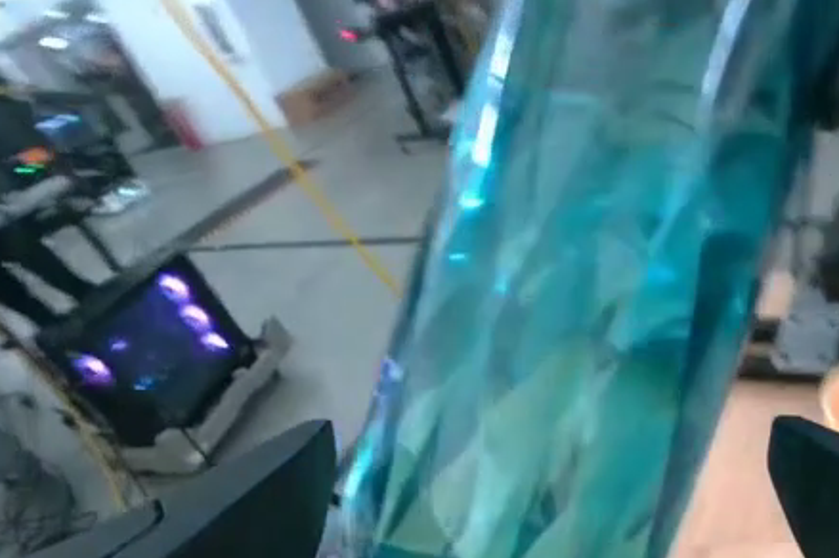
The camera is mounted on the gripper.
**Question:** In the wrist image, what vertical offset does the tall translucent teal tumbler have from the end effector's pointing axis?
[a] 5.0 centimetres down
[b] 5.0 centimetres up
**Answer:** [b] 5.0 centimetres up

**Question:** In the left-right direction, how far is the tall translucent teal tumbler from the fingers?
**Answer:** 1.6 centimetres to the right

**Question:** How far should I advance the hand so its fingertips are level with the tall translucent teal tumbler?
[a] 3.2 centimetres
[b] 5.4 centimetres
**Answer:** [a] 3.2 centimetres

